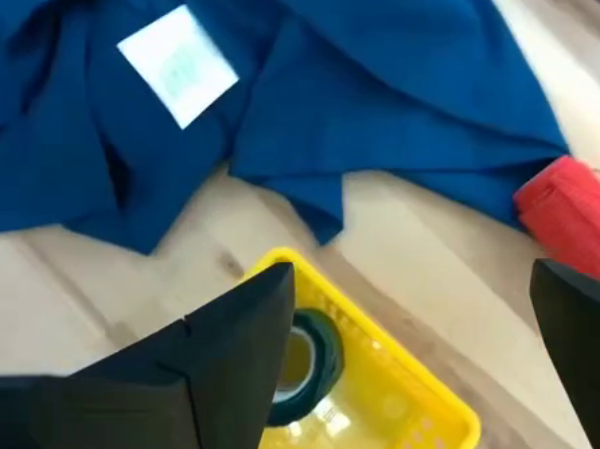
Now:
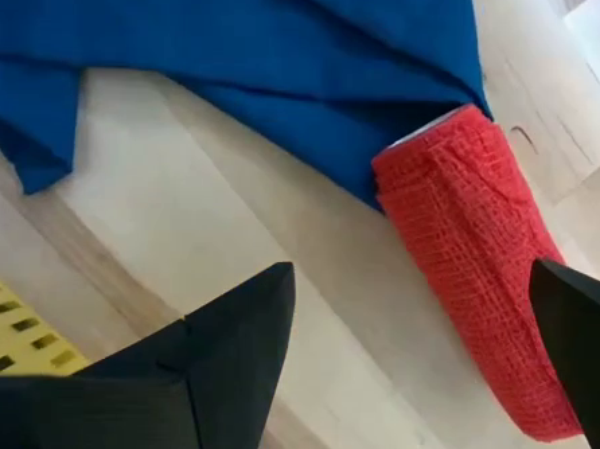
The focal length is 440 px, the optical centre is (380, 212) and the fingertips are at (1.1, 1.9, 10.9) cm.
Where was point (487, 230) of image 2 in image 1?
[594, 218]
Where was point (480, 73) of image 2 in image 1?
[564, 137]
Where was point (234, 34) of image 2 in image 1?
[420, 142]
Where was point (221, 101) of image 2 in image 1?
[418, 179]
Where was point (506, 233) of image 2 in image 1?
out of view
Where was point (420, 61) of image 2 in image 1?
[526, 138]
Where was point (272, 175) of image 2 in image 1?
[452, 220]
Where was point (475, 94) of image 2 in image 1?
[565, 150]
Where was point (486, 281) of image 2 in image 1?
out of view
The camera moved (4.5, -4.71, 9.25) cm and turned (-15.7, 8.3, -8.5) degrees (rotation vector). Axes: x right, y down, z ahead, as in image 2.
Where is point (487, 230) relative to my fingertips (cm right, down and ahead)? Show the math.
Match in image 1: (594, 218)
Lens distortion: small
Without the rotation = (594, 218) rotated by (15.7, -8.3, 8.5) degrees = (530, 125)
Parallax in y = 125 - 230 = -105 px
Pixels from centre = 125 - 212 = -87 px
Depth = (focal length × move down - pixels from centre × move ahead) / parallax = (440 × (-4.71) - (-87) × 9.25) / (-105) = (-2072.4 - (-804.75)) / (-105) = -1267.65 / (-105) = 12.1 cm
Right of the camera = (x - centre x) × depth / focal length = (487 - 380) × 12.1 / 440 = 2.9 cm
Down from the camera = (y - centre y) × depth / focal length = (230 - 212) × 12.1 / 440 = 0.5 cm
Offset = (right, down, depth) - fingertips = (2.9, 0.5, 12.1) - (1.1, 1.9, 10.9) = (1.8, -1.4, 1.2) cm
Between the fingers? maybe
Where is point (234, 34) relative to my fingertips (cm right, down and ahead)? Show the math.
Match in image 1: (420, 142)
Lens distortion: small
Without the rotation = (420, 142) rotated by (15.7, -8.3, 8.5) degrees = (377, 13)
Parallax in x = 377 - 234 = 143 px
Pixels from centre = 377 - 380 = -3 px
Depth = (focal length × move right - pixels from centre × move ahead) / parallax = (440 × 4.5 - (-3) × 9.25) / 143 = (1980 - (-27.75)) / 143 = 2007.75 / 143 = 14.0 cm
Right of the camera = (x - centre x) × depth / focal length = (234 - 380) × 14.0 / 440 = -4.6 cm
Down from the camera = (y - centre y) × depth / focal length = (34 - 212) × 14.0 / 440 = -5.7 cm
Offset = (right, down, depth) - fingertips = (-4.6, -5.7, 14.0) - (1.1, 1.9, 10.9) = (-5.7, -7.6, 3.1) cm
Between the fingers? no
